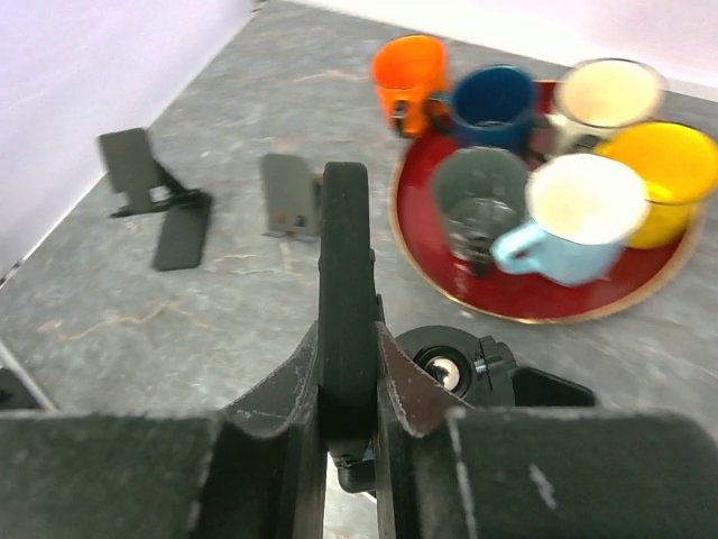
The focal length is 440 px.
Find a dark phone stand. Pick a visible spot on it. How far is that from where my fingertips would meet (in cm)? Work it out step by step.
Where the fingertips would meet: pixel (351, 331), depth ≈ 14.9 cm
Dark phone stand: pixel (136, 173), depth ≈ 50.4 cm
Ahead = object depth − fingertip depth = 50.4 − 14.9 = 35.5 cm
Right of the fingertips ≈ -25.3 cm
Down from the fingertips ≈ -13.3 cm
Straight-line distance = √(ahead² + right² + down²) = √(35.5² + (-25.3)² + (-13.3)²) = 45.6 cm
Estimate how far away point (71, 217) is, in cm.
67.3
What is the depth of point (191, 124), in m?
0.69
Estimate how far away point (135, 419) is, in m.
0.03
